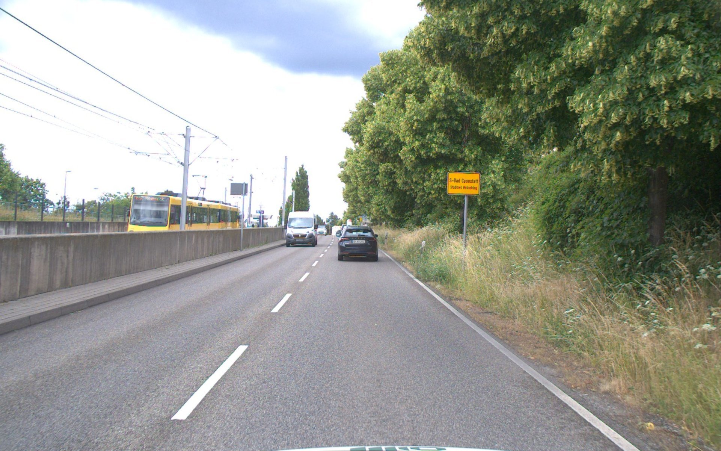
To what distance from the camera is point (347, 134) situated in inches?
1623

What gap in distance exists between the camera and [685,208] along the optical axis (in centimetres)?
1156

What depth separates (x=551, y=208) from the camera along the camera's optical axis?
49.3 ft

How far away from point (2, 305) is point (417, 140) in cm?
1524

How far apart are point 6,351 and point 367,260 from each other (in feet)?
63.9

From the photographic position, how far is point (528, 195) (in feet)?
79.8

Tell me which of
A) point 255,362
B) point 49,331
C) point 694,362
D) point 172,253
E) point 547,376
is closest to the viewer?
point 694,362

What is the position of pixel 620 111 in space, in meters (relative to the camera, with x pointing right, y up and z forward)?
(2.88, 1.19, 6.86)

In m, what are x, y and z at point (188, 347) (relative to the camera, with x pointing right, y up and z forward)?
(-2.23, -1.50, 7.60)

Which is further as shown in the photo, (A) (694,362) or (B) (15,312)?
(B) (15,312)

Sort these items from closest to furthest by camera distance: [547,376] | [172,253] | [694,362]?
1. [694,362]
2. [547,376]
3. [172,253]

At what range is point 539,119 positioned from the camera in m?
9.22

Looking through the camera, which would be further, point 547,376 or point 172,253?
point 172,253

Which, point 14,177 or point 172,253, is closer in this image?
point 172,253

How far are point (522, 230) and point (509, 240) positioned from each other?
2.08m

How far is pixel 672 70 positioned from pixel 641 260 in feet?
12.0

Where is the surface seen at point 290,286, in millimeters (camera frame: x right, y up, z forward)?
(-1897, -1550, 15121)

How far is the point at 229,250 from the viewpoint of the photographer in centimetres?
2888

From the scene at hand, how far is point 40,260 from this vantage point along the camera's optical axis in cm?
1118

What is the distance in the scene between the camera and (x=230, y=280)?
16.8 m

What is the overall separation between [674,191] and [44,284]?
12139 millimetres

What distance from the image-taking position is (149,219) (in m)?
38.4

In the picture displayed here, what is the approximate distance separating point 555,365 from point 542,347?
0.87m
